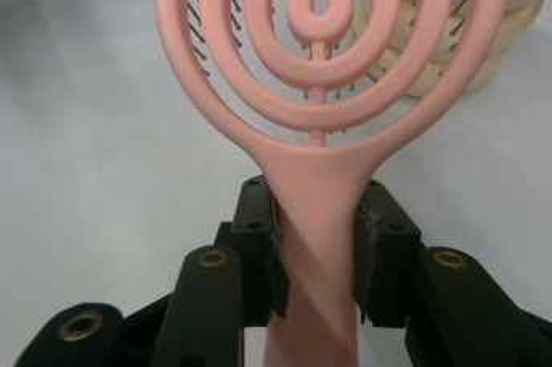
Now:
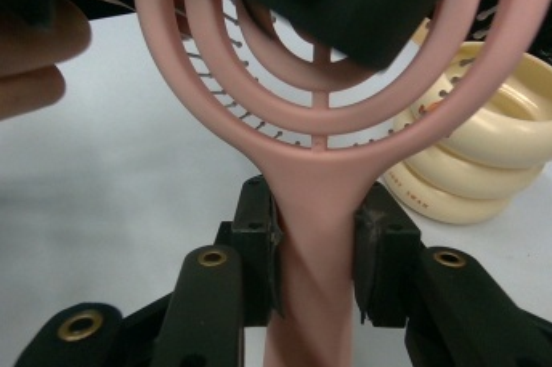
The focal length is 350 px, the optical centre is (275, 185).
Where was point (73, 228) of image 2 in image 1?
[27, 131]
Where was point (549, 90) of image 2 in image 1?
out of view
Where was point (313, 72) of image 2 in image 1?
moved
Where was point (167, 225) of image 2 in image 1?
[122, 121]
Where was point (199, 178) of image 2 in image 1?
[155, 72]
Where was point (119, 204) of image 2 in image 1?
[72, 104]
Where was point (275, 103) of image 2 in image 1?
moved
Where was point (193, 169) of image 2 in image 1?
[148, 62]
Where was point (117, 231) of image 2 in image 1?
[72, 131]
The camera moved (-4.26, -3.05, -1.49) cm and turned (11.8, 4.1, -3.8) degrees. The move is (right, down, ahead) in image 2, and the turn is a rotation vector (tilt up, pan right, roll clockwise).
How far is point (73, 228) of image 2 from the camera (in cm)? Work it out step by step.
Match in image 1: (27, 131)
Lens distortion: small
With the camera's turn undone = (27, 131) rotated by (-11.8, -4.1, 3.8) degrees = (-6, 185)
Parallax in x = -6 - 73 = -79 px
Pixels from centre = -6 - 275 = -281 px
Depth = (focal length * move right - pixels from centre * move ahead) / parallax = (350 * (-4.26) - (-281) * (-1.49)) / (-79) = (-1491 - 418.69) / (-79) = -1909.69 / (-79) = 24.2 cm
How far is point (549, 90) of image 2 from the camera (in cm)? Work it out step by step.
Match in image 1: out of view, so can't triangulate
Depth by eye ~ 22.2 cm
